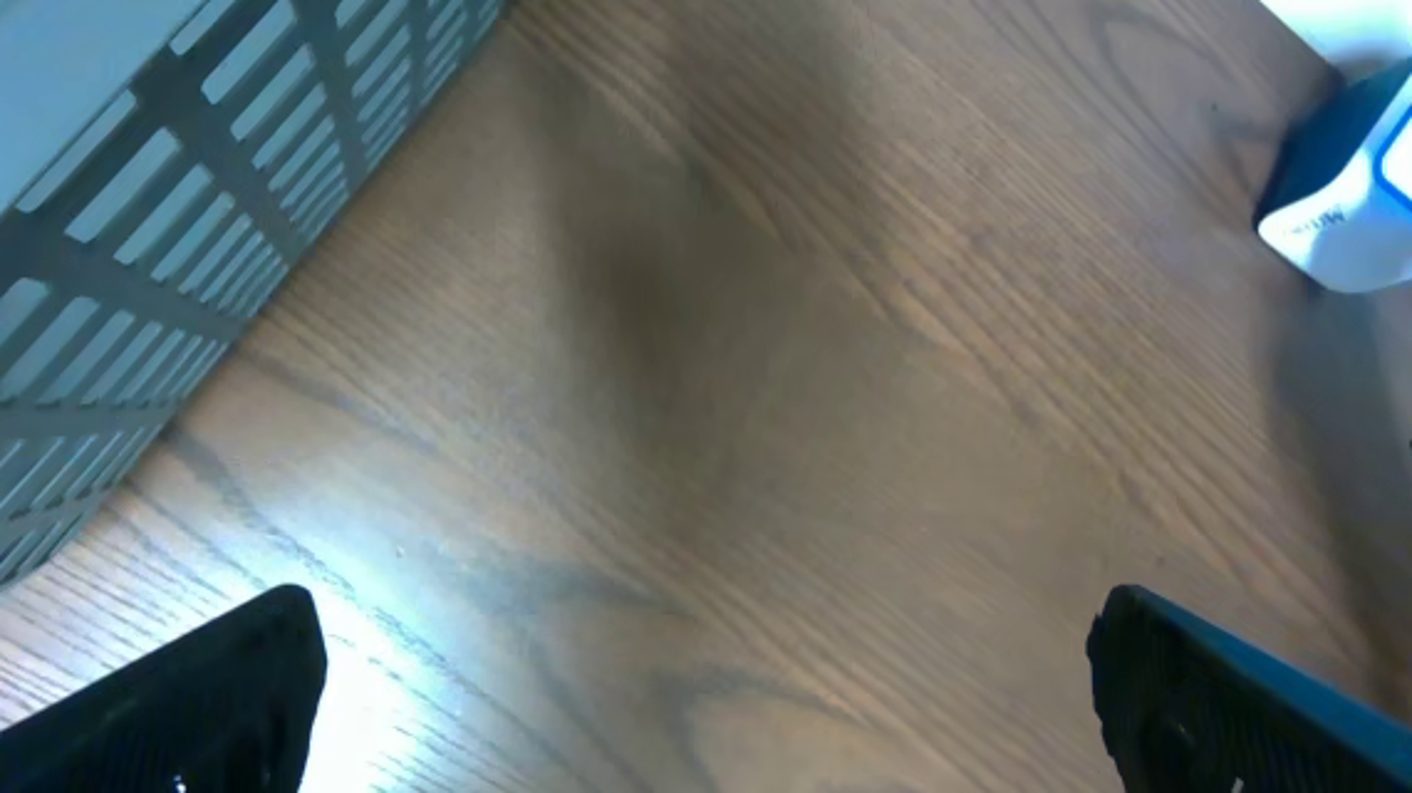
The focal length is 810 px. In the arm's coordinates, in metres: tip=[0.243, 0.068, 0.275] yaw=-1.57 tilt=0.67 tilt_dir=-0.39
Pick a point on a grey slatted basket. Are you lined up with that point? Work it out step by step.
Grey slatted basket: pixel (75, 323)
Spot straight below the gripper: (514, 513)
Error right in the image ≈ -0.115 m
Error up in the image ≈ 0.051 m
Image right, in the arm's axes = (cos(yaw), sin(yaw)) = (cos(-1.57), sin(-1.57)) = (0.001, -1.000)
Image up, in the arm's axes = (-sin(yaw), cos(yaw)) = (1.000, 0.001)
Move = error right · image right + error up · image up = -0.115 · (0.001, -1.000) + 0.051 · (1.000, 0.001) = (0.051, 0.115) m
Target = tip + move = (0.243, 0.068) + (0.051, 0.115) = (0.294, 0.183) m
Distance to move = √(0.051² + 0.115²) = 0.126 m
Lined up (within 0.02 m)? 0.126 ≥ 0.02, so no
